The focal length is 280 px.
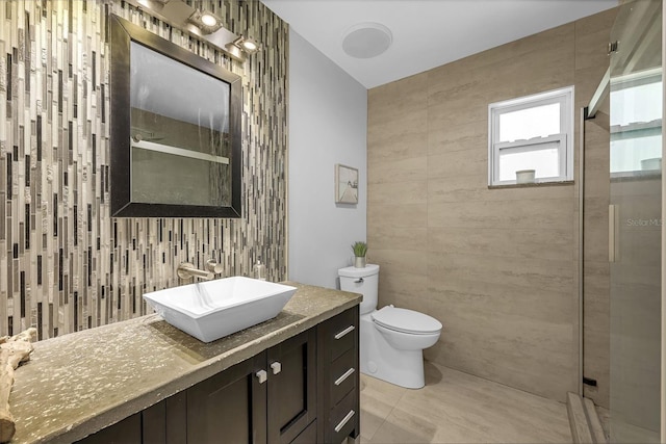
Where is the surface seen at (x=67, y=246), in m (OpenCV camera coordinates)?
(-0.93, 0.09, 0.99)

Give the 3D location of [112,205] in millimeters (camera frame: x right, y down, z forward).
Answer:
(-847, -64, 1087)

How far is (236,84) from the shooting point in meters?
1.54

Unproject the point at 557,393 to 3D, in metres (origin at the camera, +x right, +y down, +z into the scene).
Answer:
(1.54, 1.18, 1.93)

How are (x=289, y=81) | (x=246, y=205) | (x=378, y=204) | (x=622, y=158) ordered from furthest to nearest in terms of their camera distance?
1. (x=378, y=204)
2. (x=289, y=81)
3. (x=246, y=205)
4. (x=622, y=158)

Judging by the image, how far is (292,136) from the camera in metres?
1.92

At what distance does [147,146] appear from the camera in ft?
3.92

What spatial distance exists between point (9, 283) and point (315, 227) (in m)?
1.54

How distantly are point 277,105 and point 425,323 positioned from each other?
5.96 feet

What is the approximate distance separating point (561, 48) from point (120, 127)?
264 cm

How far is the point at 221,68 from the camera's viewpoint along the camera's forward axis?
146 centimetres

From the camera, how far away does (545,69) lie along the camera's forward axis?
6.46 feet

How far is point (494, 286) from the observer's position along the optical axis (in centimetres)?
215

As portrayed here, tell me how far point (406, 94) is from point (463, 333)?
2.12 m

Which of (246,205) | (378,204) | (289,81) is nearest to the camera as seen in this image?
(246,205)

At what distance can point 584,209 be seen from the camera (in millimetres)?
1829

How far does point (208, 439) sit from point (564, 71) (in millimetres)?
2752

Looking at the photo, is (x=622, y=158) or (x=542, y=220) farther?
(x=542, y=220)

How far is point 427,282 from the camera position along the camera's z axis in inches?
96.1

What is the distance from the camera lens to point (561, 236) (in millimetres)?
1919

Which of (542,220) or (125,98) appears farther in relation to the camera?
(542,220)

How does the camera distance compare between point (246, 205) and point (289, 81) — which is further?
point (289, 81)

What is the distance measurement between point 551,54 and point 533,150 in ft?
2.10
